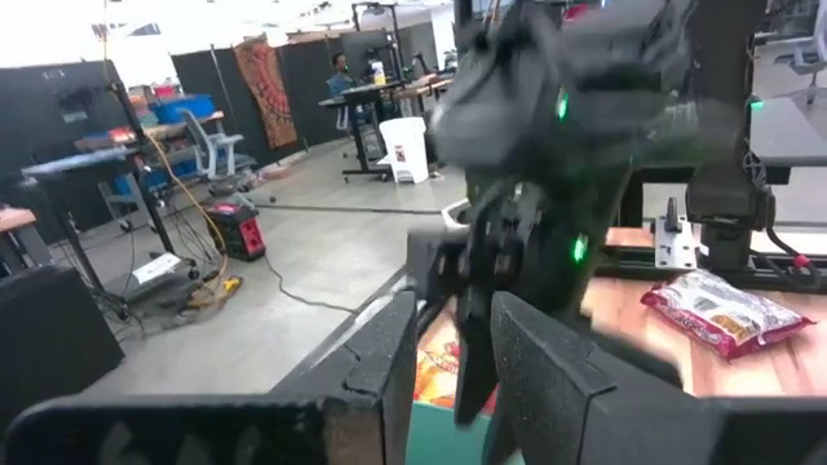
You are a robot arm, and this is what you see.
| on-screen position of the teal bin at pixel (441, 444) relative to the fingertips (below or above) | below |
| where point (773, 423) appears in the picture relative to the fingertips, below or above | below |
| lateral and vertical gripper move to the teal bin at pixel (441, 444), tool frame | right 1cm, then down 24cm |
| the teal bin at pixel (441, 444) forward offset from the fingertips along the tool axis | 19cm |
